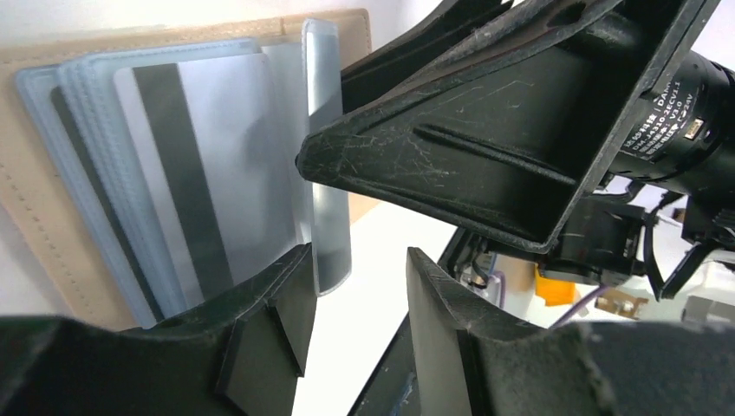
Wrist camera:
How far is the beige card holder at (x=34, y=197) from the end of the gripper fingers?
about 10.1cm
